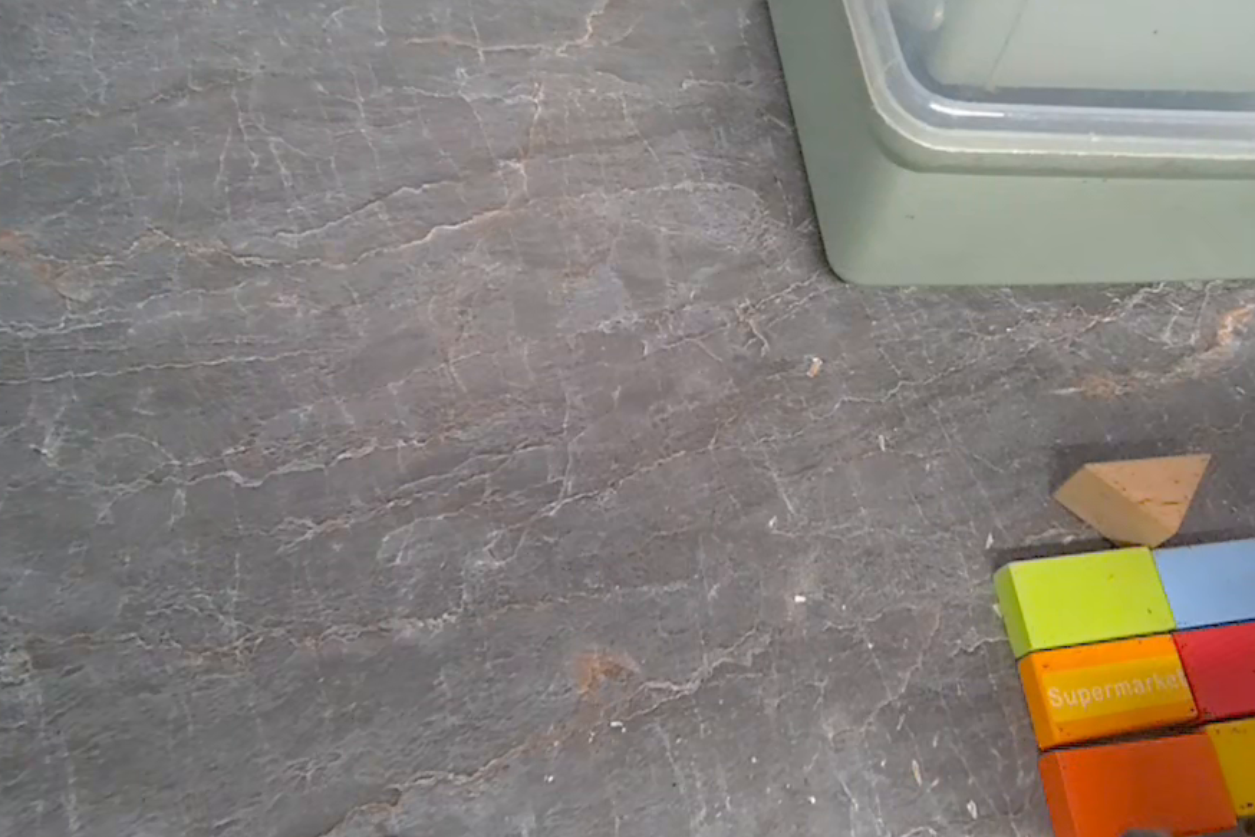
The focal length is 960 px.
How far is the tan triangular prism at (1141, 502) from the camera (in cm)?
35.6
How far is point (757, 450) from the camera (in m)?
0.371
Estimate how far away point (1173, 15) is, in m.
0.311
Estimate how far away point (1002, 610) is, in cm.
35.9
